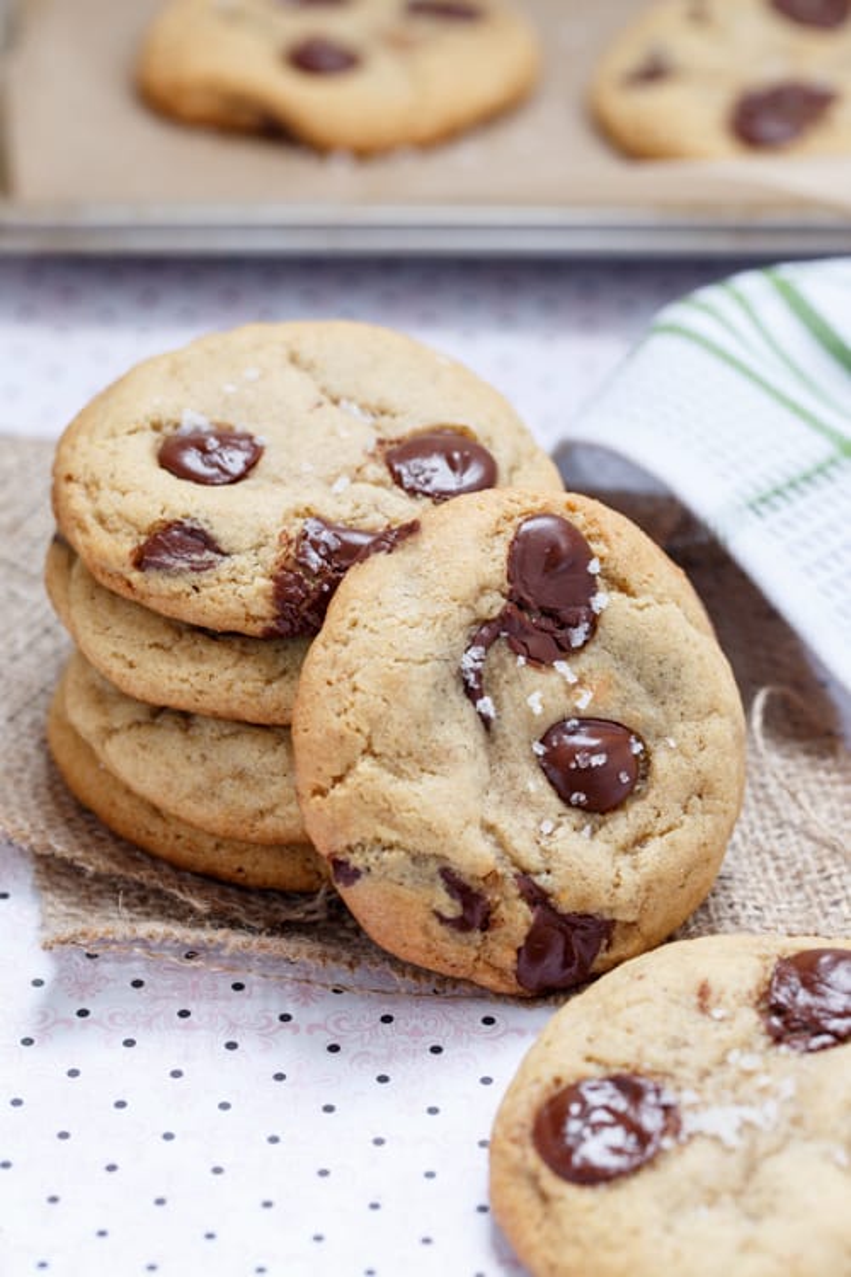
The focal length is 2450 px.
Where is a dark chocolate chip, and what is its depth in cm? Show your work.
Location: (324, 571)
Opposite edges: (269, 630), (414, 521)
Apparent size = sqrt((414 - 269)^2 + (630 - 521)^2) = 181 px
Physical size ≈ 2.9 cm
Distance = focal length * physical size / apparent size = 2450 * 2.9 / 181 = 39.3 cm
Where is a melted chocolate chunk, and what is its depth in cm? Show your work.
Location: (538, 603)
Opposite edges: (480, 717), (576, 528)
Apparent size = sqrt((576 - 480)^2 + (717 - 528)^2) = 212 px
Physical size ≈ 3.4 cm
Distance = focal length * physical size / apparent size = 2450 * 3.4 / 212 = 39.3 cm
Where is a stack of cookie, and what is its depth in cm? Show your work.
Location: (240, 564)
Opposite edges: (113, 824), (358, 329)
Apparent size = sqrt((358 - 113)^2 + (824 - 329)^2) = 552 px
Physical size ≈ 9.3 cm
Distance = focal length * physical size / apparent size = 2450 * 9.3 / 552 = 41.3 cm
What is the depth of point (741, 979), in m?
0.373
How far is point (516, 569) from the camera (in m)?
0.392
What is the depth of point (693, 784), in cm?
39.8
